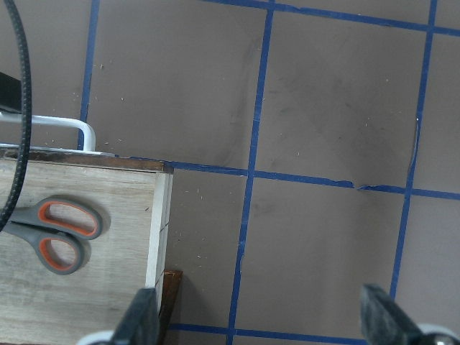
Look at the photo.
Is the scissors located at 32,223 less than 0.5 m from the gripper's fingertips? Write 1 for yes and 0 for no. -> 1
